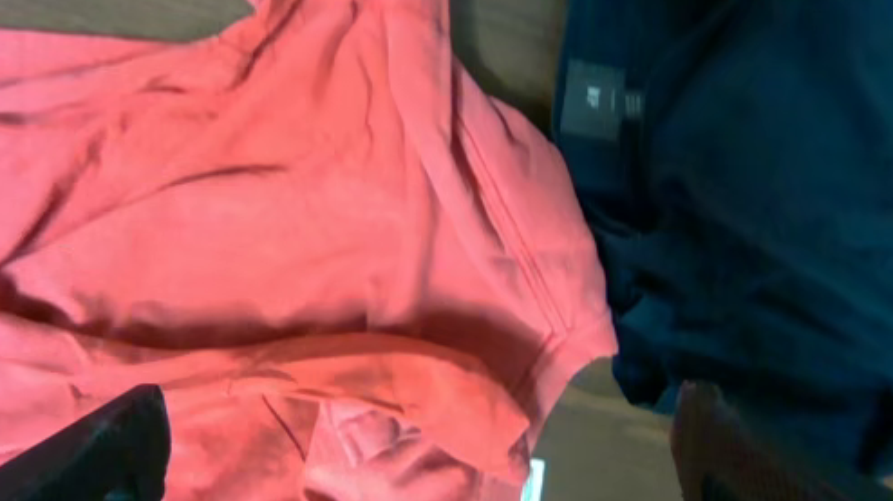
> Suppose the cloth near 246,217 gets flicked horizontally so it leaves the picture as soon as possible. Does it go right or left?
Left
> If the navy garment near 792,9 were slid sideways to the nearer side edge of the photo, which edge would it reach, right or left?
Right
